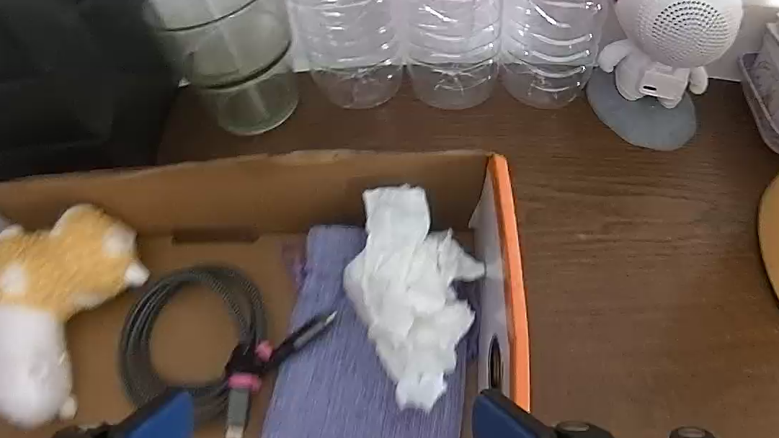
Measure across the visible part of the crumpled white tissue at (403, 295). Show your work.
Physical size ≈ 6.4 cm
Opposite edges: (343, 281), (473, 313)
Apparent size = √((473 - 343)² + (313 - 281)²) = 134 px
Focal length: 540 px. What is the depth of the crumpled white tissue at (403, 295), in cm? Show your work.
Distance = focal length · physical size / apparent size = 540 · 6.4 / 134 = 25.8 cm
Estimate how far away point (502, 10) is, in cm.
26.7
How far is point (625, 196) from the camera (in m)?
0.29
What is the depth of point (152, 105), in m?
0.35
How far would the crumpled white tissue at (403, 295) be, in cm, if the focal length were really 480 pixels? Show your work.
Distance = focal length · physical size / apparent size = 480 · 6.4 / 134 = 22.9 cm
